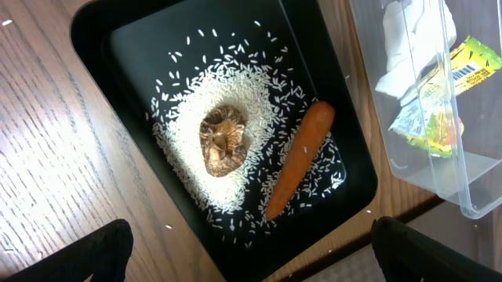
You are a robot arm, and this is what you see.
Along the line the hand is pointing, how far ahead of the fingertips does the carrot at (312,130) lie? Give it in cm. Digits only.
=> 16.0
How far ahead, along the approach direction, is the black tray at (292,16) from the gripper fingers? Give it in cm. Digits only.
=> 20.3
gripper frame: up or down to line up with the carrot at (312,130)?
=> down
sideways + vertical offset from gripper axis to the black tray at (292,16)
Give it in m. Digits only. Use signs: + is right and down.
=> 0.038, -0.073
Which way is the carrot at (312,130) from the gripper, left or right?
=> right
